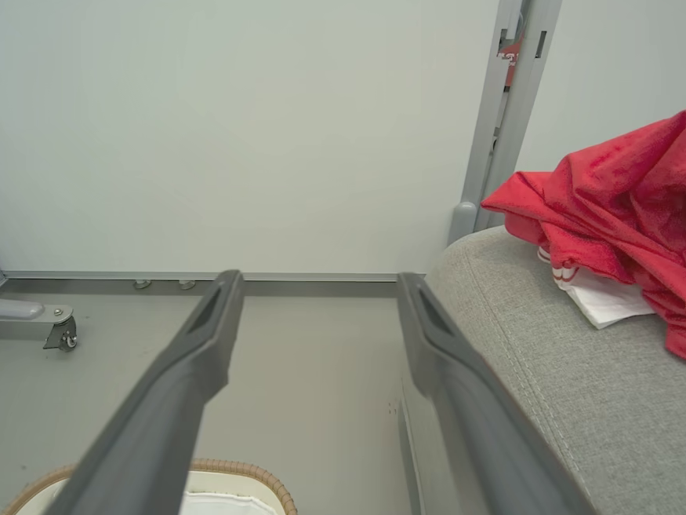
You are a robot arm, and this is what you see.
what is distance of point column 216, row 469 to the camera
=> ~382mm
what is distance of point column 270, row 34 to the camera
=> ~590mm
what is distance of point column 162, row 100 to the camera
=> ~633mm
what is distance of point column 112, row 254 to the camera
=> ~784mm
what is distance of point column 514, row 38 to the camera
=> ~615mm
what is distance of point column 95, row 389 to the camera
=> ~633mm
